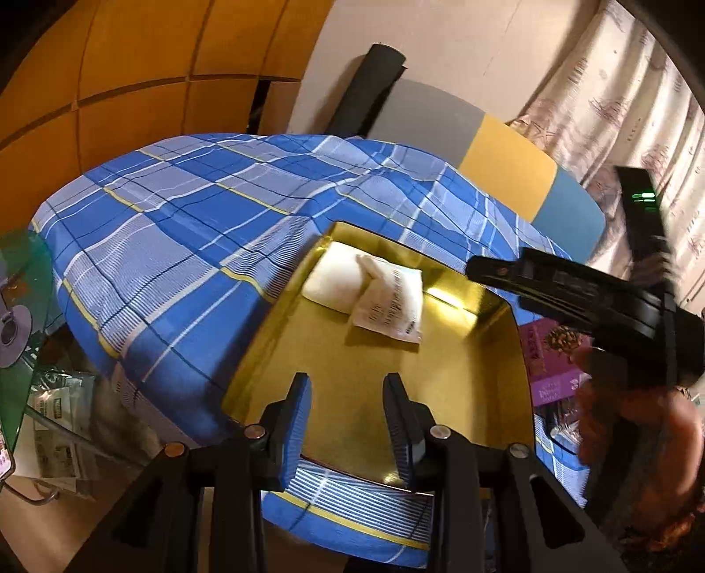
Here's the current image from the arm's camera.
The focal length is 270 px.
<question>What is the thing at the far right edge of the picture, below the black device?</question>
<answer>It is a person's hand gripping a black handle.</answer>
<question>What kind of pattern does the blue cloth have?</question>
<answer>Plaid</answer>
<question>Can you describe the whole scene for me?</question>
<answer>A black two-fingered gripper points at an open gold-coloured tray holding a small white packet, set on a blue cloth with white and yellow lines. A hand holds a black device on the right, near a purple package. Behind are orange-brown panels, a grey, yellow and blue cushion-like shape, and a patterned curtain.</answer>
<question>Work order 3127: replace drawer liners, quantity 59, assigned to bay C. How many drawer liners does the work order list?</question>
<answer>The work order lists 59 drawer liners.</answer>
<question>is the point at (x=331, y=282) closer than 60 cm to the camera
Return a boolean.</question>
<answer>true</answer>
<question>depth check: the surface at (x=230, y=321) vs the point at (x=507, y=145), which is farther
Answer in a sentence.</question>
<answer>For the surface at (x=230, y=321) versus the point at (x=507, y=145), the deeper object is the point at (x=507, y=145).</answer>
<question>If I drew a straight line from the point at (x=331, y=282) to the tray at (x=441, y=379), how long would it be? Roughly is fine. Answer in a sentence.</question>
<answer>distance from the point at (x=331, y=282) to the tray at (x=441, y=379) is roughly 16 cm</answer>
